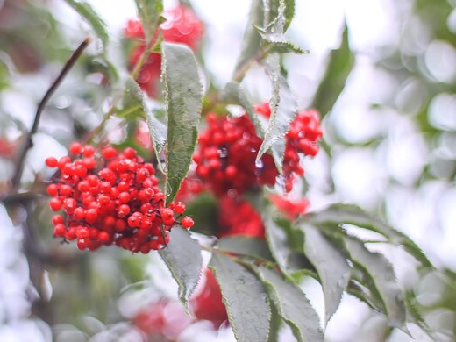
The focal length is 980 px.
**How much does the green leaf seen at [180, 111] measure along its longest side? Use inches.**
Estimated 2.2 in.

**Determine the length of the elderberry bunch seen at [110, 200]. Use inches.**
It's 2.5 in long.

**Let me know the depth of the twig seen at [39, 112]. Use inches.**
Roughly 17.2 in.

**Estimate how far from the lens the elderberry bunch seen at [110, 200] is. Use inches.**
The depth is 15.2 in.

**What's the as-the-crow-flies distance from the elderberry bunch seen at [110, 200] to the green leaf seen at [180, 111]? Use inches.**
About 2.1 in.

